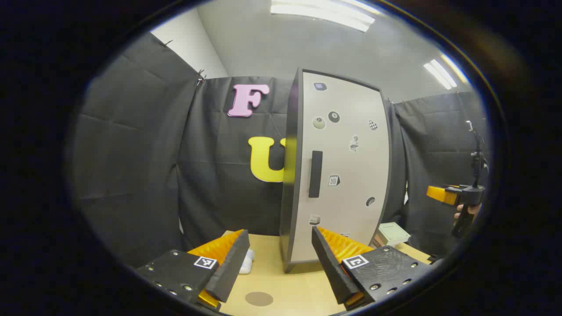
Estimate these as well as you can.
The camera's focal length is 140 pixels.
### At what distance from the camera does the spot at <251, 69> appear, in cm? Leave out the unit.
179.9

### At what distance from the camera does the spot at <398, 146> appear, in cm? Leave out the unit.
88.2

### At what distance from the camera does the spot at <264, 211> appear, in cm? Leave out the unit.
82.6

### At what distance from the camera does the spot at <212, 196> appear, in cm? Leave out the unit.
80.9

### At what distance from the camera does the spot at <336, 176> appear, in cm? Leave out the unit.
40.5

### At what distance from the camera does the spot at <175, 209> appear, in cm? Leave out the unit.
72.8

